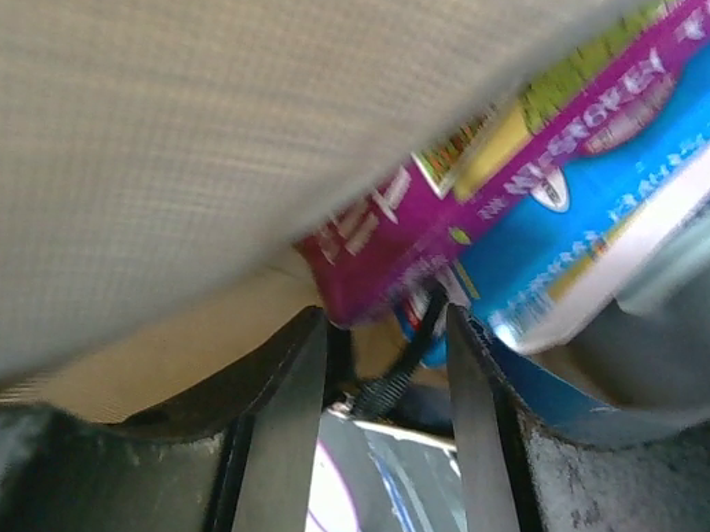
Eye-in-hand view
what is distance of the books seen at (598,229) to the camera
128 millimetres
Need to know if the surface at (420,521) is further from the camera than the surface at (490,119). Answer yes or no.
yes
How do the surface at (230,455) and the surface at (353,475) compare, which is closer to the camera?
the surface at (230,455)
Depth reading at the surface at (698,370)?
180 millimetres
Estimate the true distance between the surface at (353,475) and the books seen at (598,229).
293 millimetres
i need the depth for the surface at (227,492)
62 millimetres
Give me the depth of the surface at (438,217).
134 millimetres
